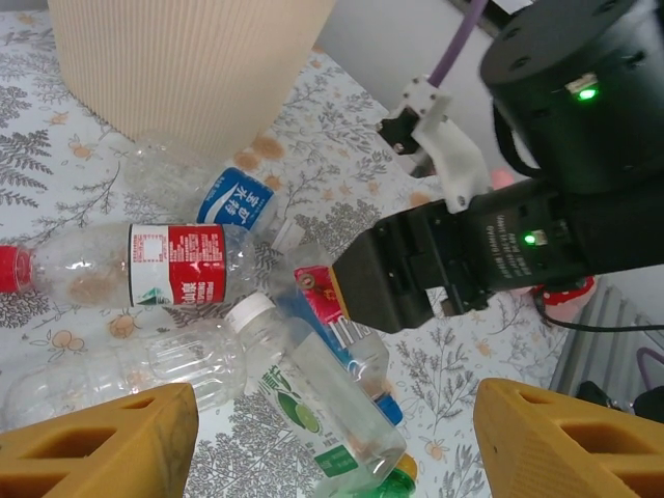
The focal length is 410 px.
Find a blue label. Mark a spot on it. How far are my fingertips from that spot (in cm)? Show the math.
Where the fingertips would meet: pixel (335, 401), depth ≈ 9.3 cm
Blue label: pixel (236, 199), depth ≈ 34.5 cm
Ahead = object depth - fingertip depth = 34.5 - 9.3 = 25.2 cm
Right of the fingertips ≈ -7.9 cm
Down from the fingertips ≈ -7.7 cm
Distance = √(ahead² + right² + down²) = √(25.2² + (-7.9)² + (-7.7)²) = 27.5 cm
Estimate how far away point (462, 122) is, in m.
0.729
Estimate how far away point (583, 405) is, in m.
0.075
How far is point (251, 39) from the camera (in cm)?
31.9
